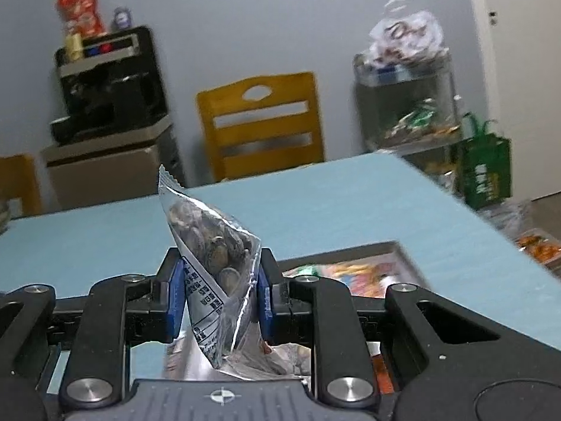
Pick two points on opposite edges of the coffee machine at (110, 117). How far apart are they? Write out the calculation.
True size ≈ 44.4 cm
Edges: (52, 131), (167, 105)
Apparent size = √((167 - 52)² + (131 - 105)²) = 118 px
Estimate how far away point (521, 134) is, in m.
1.720
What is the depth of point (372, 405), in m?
0.051
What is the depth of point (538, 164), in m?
1.753
